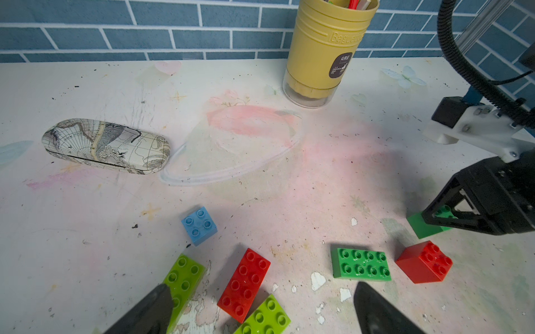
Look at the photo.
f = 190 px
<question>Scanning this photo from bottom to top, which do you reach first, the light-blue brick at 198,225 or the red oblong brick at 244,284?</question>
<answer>the red oblong brick</answer>
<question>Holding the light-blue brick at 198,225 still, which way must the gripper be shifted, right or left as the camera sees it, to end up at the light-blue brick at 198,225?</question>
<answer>left</answer>
